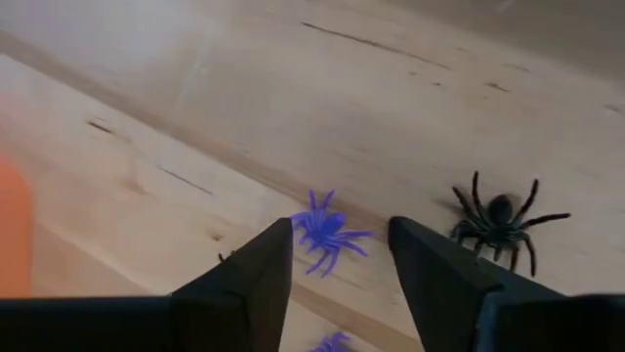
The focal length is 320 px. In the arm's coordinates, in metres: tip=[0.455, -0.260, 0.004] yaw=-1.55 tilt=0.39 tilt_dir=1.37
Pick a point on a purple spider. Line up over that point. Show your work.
Purple spider: pixel (324, 230)
Spot straight below the gripper: (351, 227)
Gap right in the picture ~ -0.010 m
Gap up in the picture ~ -0.003 m
Picture right, in the arm's axes = (cos(yaw), sin(yaw)) = (cos(-1.55), sin(-1.55)) = (0.021, -1.000)
Picture up, in the arm's axes = (-sin(yaw), cos(yaw)) = (1.000, 0.021)
Move = gap right * picture right + gap up * picture up = -0.010 * (0.021, -1.000) + (-0.003) * (1.000, 0.021) = (-0.003, 0.010) m
New position = tip + move = (0.455, -0.260) + (-0.003, 0.010) = (0.452, -0.250) m
Length of the move = sqrt((-0.003)**2 + 0.010**2) = 0.010 m
Lined up to begin with (within 0.02 m)? 0.010 < 0.02, so yes
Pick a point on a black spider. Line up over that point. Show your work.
Black spider: pixel (500, 220)
Spot straight below the gripper: (351, 227)
Gap right in the picture ~ 0.045 m
Gap up in the picture ~ 0.009 m
Picture right, in the arm's axes = (cos(yaw), sin(yaw)) = (cos(-1.55), sin(-1.55)) = (0.021, -1.000)
Picture up, in the arm's axes = (-sin(yaw), cos(yaw)) = (1.000, 0.021)
Move = gap right * picture right + gap up * picture up = 0.045 * (0.021, -1.000) + 0.009 * (1.000, 0.021) = (0.010, -0.045) m
New position = tip + move = (0.455, -0.260) + (0.010, -0.045) = (0.465, -0.305) m
Length of the move = sqrt(0.010**2 + (-0.045)**2) = 0.046 m
Lined up to begin with (within 0.02 m)? 0.046 >= 0.02, so no
